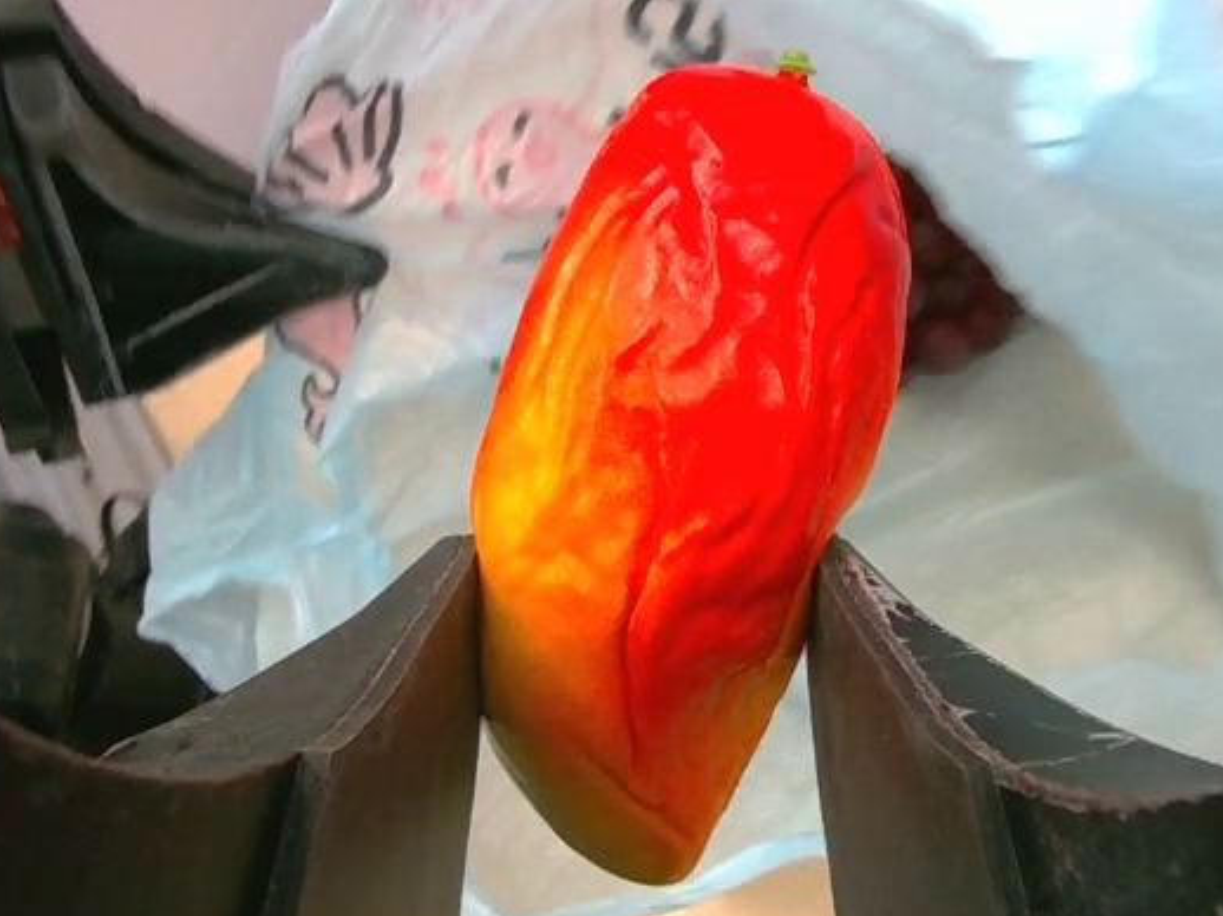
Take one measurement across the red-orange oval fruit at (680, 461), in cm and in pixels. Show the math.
True size ≈ 4.5 cm
Opposite edges: (496, 391), (836, 521)
Size in pixels = √((836 - 496)² + (521 - 391)²) = 364 px
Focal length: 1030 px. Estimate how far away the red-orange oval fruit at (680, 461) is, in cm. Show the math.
Distance = focal length × true size / size in pixels = 1030 × 4.5 / 364 = 12.7 cm
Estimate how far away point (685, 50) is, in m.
0.254
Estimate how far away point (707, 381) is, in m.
0.118
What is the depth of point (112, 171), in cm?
21.5
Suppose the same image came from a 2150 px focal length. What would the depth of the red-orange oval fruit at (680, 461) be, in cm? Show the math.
Distance = focal length × true size / size in pixels = 2150 × 4.5 / 364 = 26.6 cm
